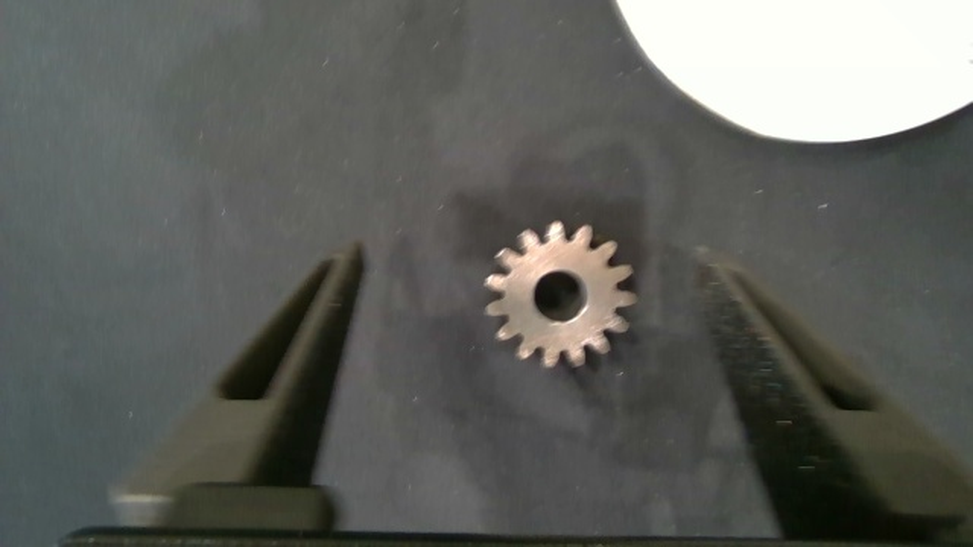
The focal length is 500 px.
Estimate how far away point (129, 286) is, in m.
0.17
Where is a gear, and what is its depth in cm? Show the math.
Location: (563, 298)
Edge pixels: (557, 222), (564, 351)
Size in the image = sqrt((564 - 557)**2 + (351 - 222)**2) = 129 px
Actual size ~ 4.1 cm
Distance = focal length * actual size / size in the image = 500 * 4.1 / 129 = 15.9 cm
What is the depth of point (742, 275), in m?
0.11
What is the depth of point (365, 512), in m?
0.18
